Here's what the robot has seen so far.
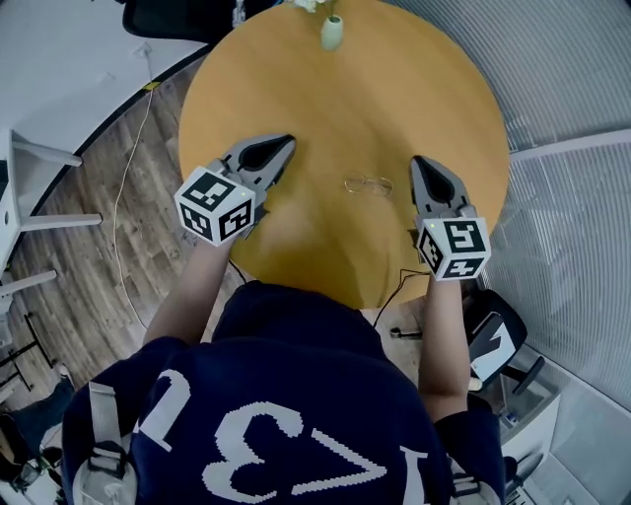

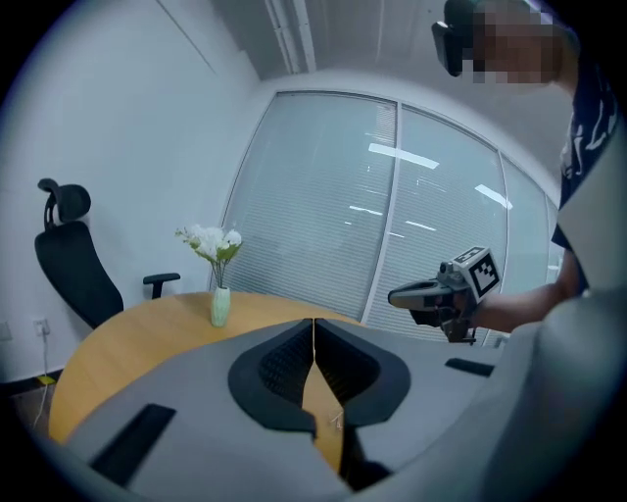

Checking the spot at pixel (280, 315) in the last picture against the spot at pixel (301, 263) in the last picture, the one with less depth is the spot at pixel (280, 315) in the last picture.
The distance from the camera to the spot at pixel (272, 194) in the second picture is 0.936 m.
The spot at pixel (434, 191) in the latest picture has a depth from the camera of 0.766 m.
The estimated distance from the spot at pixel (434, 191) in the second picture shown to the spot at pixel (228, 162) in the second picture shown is 1.498 m.
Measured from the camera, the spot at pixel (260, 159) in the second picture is 0.965 m away.
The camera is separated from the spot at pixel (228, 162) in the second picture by 0.977 m.
